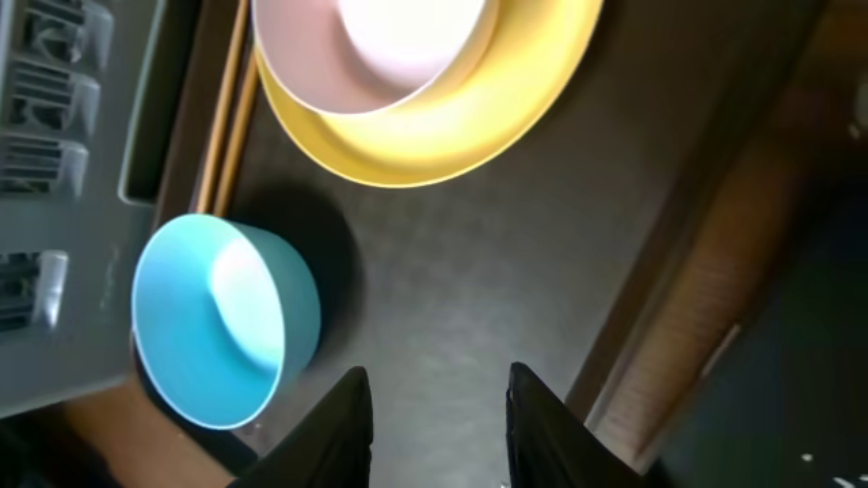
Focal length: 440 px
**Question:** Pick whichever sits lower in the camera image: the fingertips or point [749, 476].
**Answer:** Point [749, 476].

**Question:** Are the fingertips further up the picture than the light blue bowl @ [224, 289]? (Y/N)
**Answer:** N.

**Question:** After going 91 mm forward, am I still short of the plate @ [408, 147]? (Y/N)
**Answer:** Y.

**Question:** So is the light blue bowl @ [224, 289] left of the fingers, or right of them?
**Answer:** Left.

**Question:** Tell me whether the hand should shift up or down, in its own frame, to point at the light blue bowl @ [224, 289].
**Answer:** Down.

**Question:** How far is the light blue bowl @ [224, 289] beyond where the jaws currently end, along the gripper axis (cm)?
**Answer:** Around 17.8 cm.

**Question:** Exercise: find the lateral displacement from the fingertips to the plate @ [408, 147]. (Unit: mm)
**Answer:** Left: 12 mm.

